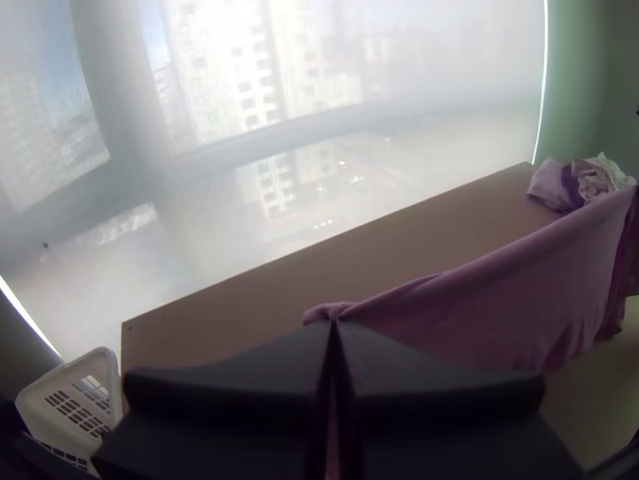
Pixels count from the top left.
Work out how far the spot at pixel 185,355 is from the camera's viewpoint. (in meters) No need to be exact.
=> About 0.45 meters from the camera.
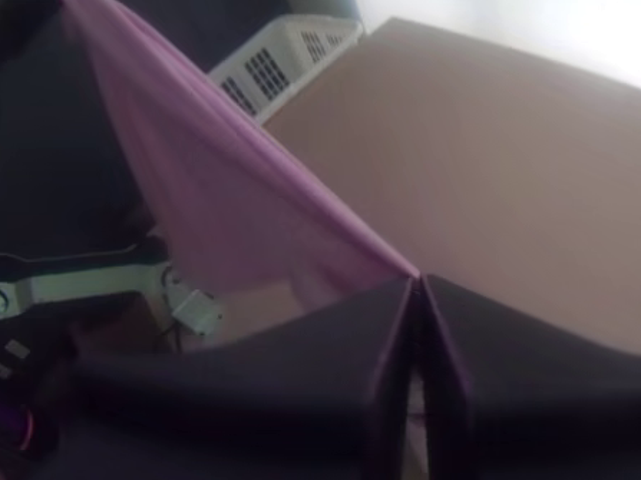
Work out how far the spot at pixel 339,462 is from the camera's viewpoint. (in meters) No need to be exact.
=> About 0.04 meters from the camera.
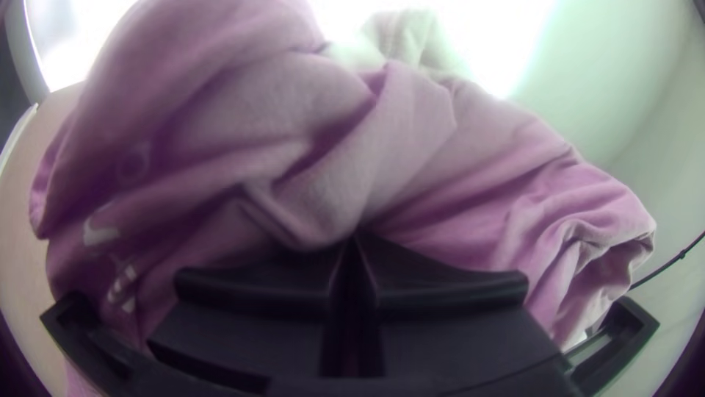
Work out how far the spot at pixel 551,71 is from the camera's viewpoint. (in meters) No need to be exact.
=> About 0.49 meters from the camera.
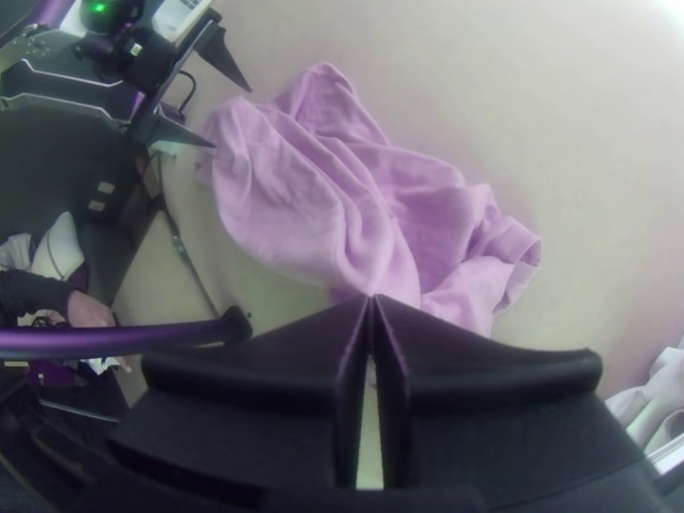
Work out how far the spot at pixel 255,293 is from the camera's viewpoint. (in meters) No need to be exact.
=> About 0.38 meters from the camera.
